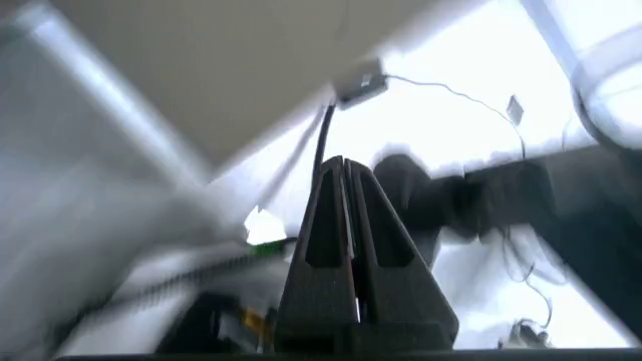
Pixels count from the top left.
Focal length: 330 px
Checking: how far is pixel (17, 301) from my camera right now?
1: 28.9 centimetres
2: 49.1 centimetres
Answer: 2
I'd like the distance from the camera to pixel (9, 134).
1: 54.9 centimetres
2: 28.1 centimetres
Answer: 1
depth from camera for pixel (9, 247)
1: 28.7 centimetres
2: 95.6 centimetres
3: 15.7 centimetres
4: 52.4 centimetres
Answer: 4
